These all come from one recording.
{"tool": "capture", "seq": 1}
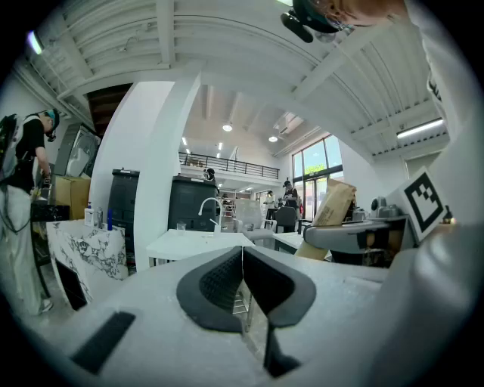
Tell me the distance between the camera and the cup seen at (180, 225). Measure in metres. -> 0.90 metres
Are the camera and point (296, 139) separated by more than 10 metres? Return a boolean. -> False
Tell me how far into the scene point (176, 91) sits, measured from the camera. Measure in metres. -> 0.86 metres
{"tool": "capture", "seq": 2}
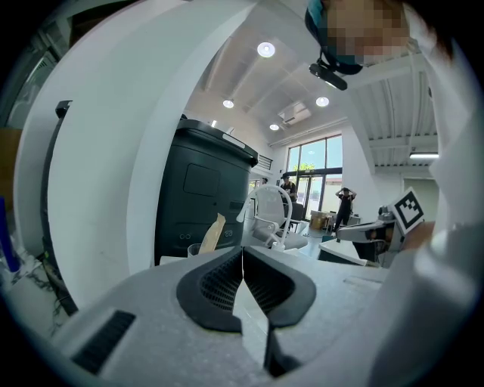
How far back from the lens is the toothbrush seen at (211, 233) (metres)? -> 0.30 metres
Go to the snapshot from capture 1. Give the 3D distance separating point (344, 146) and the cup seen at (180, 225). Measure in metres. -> 5.98 metres
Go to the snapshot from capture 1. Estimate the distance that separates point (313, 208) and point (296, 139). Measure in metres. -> 3.97 metres
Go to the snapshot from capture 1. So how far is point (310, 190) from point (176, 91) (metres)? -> 6.76 metres
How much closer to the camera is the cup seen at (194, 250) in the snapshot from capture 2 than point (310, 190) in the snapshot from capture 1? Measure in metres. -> 5.45 metres
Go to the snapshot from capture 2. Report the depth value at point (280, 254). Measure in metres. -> 0.09 metres
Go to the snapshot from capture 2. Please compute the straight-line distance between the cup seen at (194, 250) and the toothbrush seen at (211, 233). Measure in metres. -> 0.11 metres
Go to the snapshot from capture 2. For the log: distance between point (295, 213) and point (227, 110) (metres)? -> 5.74 metres
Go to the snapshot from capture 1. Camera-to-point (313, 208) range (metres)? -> 5.53 metres
